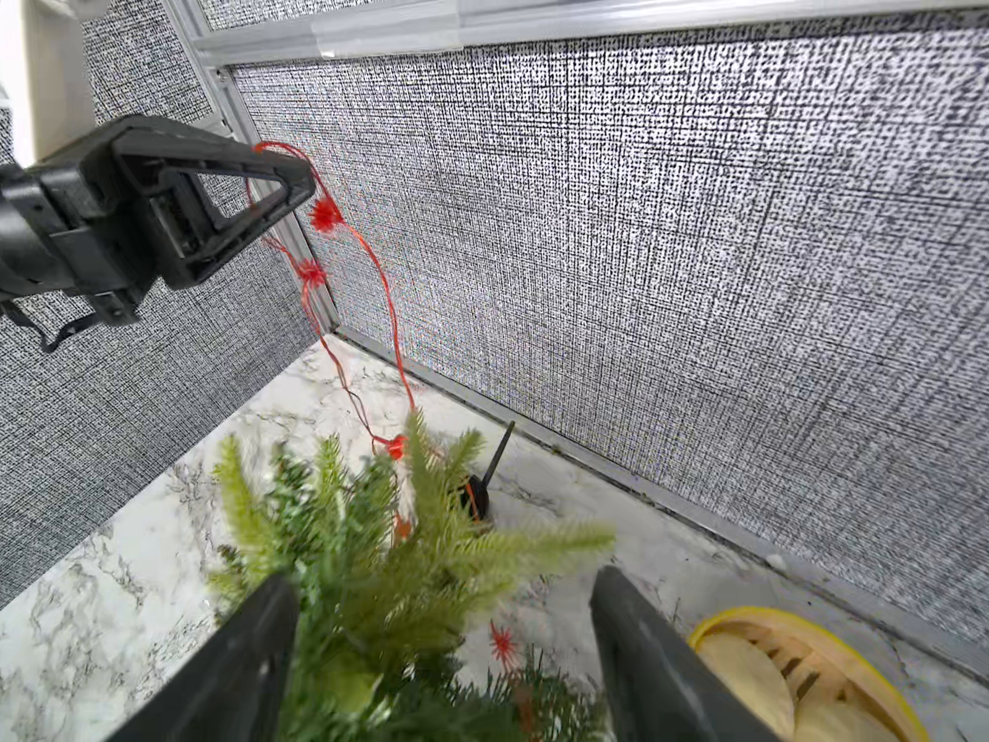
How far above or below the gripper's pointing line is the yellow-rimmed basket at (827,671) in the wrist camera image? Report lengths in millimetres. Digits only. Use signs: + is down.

277

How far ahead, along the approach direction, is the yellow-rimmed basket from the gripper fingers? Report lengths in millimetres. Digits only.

138

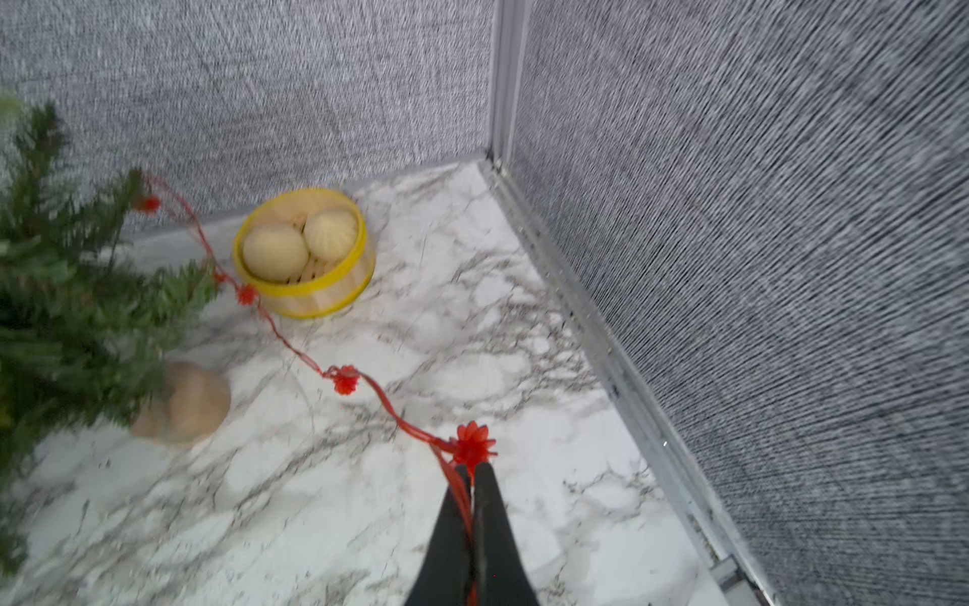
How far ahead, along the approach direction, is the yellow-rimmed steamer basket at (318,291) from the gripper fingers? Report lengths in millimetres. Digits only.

300

